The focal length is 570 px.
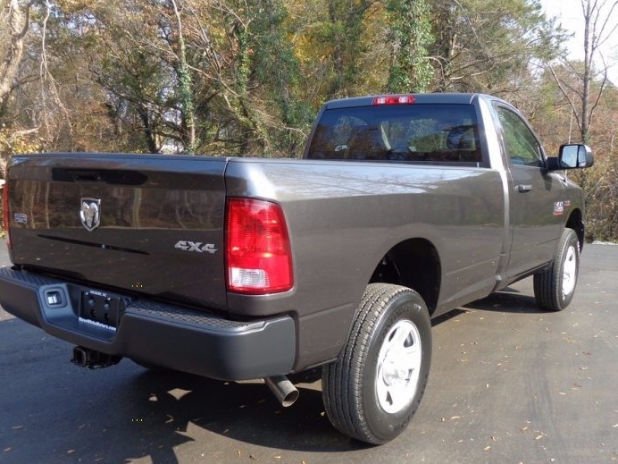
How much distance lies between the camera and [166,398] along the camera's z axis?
3.75 m

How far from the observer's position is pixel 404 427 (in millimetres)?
3158

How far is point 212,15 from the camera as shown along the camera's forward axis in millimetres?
20219

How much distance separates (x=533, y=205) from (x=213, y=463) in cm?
326

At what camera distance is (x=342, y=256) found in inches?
105

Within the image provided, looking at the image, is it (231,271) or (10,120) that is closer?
(231,271)

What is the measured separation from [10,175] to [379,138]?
2.62 metres

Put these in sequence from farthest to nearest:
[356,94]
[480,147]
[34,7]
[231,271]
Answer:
[356,94]
[34,7]
[480,147]
[231,271]

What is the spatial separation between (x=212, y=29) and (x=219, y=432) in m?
19.2

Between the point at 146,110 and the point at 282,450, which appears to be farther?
the point at 146,110

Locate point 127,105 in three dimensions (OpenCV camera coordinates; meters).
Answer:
(-7.53, -5.25, 23.92)

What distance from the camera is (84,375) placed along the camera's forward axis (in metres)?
4.16

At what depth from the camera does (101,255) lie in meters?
2.86

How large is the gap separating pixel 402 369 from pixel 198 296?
1285mm

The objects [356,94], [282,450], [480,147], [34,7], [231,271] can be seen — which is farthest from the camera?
[356,94]

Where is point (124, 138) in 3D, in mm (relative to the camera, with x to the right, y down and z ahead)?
(-7874, -4001, 24634)

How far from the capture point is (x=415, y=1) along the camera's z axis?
737 inches

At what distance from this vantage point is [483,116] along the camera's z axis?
430cm

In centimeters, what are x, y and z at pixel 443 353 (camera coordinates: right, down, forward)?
(107, 97, 458)

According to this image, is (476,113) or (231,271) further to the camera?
(476,113)

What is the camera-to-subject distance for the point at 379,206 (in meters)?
2.91

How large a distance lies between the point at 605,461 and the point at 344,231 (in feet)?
5.89

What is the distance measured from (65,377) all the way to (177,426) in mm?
1241
